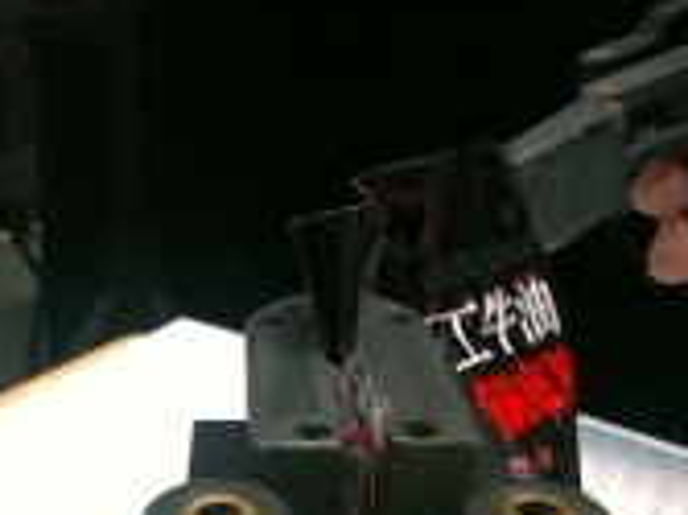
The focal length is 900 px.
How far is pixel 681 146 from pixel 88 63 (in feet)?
4.52

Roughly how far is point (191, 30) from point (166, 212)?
10.81 inches

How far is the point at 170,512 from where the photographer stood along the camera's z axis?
0.07 metres

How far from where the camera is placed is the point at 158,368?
0.64 metres

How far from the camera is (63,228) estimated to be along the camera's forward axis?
1.57 m

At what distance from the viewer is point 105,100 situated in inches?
53.74

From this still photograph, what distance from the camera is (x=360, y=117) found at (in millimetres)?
1142

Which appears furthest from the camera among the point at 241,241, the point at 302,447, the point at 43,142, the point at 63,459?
the point at 43,142

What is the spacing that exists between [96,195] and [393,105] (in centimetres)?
65.2

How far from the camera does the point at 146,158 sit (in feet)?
4.47

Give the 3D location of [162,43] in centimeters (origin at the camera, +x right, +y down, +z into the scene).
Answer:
(-26.9, -31.2, 132.4)

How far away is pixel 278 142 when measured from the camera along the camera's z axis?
1228mm

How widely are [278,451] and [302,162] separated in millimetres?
1138

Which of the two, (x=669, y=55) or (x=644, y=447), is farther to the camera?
(x=644, y=447)

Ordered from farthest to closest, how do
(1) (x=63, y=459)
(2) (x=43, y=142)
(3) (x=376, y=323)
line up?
(2) (x=43, y=142) → (1) (x=63, y=459) → (3) (x=376, y=323)

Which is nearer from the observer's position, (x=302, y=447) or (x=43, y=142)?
(x=302, y=447)

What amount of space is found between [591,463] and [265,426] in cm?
38.3

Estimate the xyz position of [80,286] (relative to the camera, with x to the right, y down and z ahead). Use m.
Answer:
(-0.484, 0.052, 1.599)

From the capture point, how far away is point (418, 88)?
108.9 centimetres

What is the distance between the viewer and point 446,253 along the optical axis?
131 mm

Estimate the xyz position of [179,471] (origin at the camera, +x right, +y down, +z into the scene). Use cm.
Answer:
(-9.8, 12.7, 51.7)

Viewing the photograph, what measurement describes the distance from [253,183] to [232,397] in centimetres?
68.5

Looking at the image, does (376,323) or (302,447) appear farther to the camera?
(376,323)
